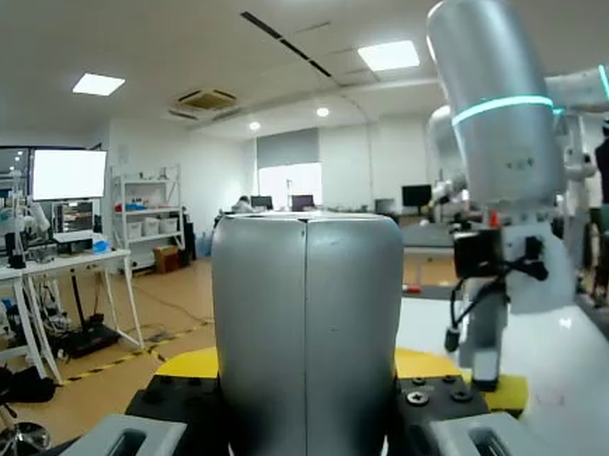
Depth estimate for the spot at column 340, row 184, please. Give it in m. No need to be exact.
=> The depth is 5.20 m.
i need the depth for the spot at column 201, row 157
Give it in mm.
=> Depth: 5309 mm.
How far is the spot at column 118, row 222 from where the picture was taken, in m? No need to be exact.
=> The spot at column 118, row 222 sits about 4.05 m away.
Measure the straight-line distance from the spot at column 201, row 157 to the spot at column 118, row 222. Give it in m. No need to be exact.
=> It comes to 2.03 m.
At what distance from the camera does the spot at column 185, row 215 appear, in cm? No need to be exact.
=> The depth is 509 cm.
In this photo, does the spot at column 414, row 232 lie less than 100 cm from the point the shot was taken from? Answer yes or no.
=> no
